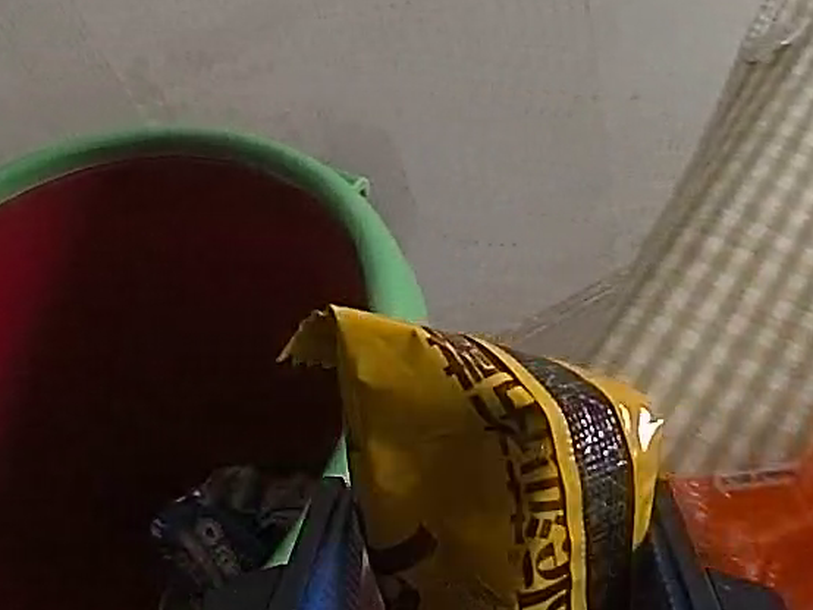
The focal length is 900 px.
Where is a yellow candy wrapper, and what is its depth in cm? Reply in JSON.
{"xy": [507, 474], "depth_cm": 9.6}
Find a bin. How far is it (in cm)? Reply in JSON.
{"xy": [91, 314], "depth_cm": 39.0}
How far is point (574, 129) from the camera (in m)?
0.592
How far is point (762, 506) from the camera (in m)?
0.212
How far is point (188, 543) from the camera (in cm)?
42.5
